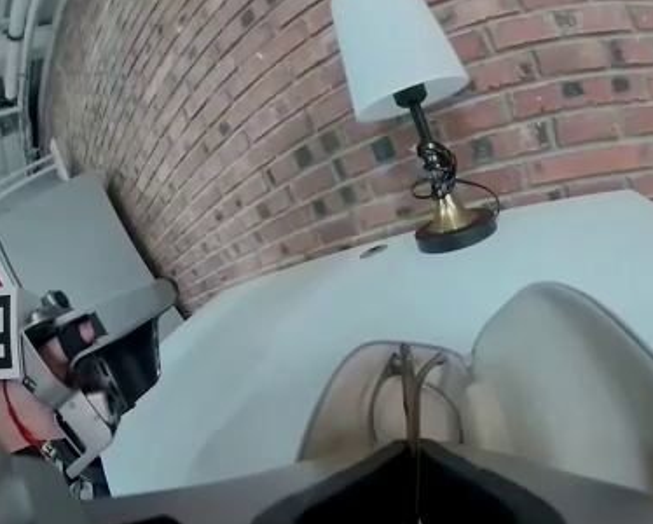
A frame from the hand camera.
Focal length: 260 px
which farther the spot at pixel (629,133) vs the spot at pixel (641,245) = The spot at pixel (629,133).
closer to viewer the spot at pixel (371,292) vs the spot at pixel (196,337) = The spot at pixel (371,292).
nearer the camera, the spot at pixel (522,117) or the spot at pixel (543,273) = The spot at pixel (543,273).
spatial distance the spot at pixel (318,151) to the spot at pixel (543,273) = 49.3 centimeters.
